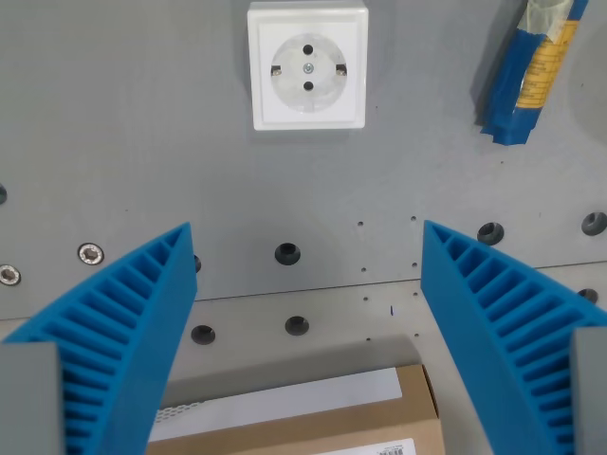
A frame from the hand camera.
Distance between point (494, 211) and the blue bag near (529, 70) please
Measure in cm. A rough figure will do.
11
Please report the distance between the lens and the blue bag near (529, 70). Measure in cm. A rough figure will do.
32
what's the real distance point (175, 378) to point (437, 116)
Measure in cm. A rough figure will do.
28
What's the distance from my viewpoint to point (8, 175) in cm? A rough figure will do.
37
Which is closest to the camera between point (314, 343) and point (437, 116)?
point (437, 116)
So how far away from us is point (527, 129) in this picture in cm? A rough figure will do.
34
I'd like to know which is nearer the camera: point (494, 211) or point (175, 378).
point (494, 211)
